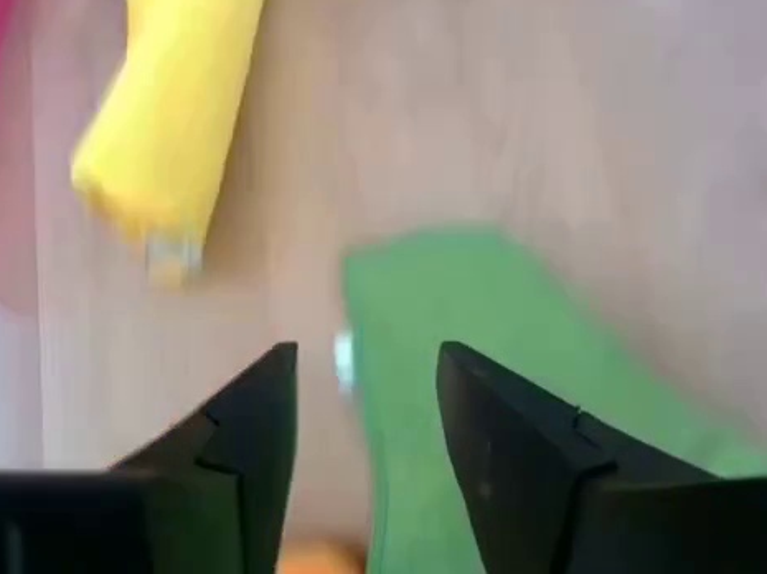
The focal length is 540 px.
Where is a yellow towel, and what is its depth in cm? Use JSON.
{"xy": [155, 144], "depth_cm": 21.0}
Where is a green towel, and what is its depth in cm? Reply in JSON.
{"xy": [449, 284], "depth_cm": 20.4}
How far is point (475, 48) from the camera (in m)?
0.215
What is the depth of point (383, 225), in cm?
22.0
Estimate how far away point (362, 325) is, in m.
0.216
